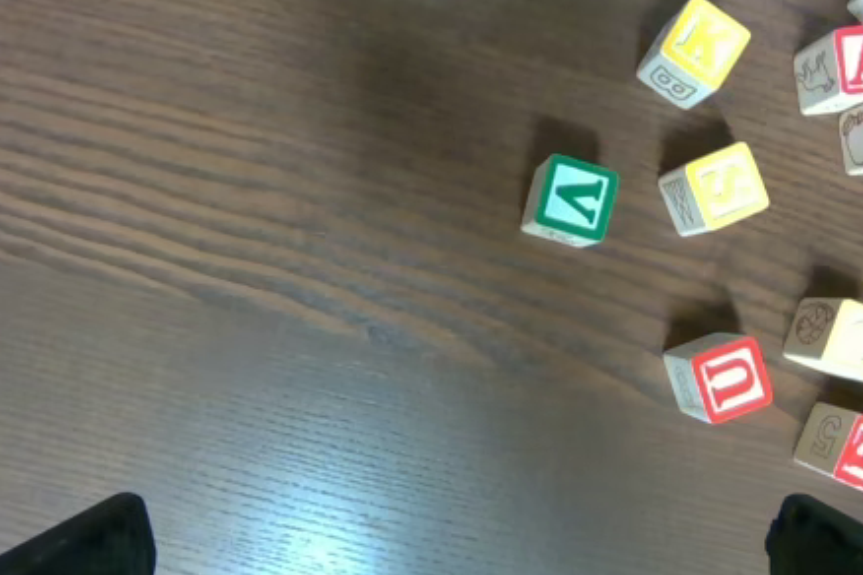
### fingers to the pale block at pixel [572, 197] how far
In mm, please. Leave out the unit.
191

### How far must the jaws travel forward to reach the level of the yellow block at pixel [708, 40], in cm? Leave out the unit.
21.8

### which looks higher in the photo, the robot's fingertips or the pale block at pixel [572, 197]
the pale block at pixel [572, 197]

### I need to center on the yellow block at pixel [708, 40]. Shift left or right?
right

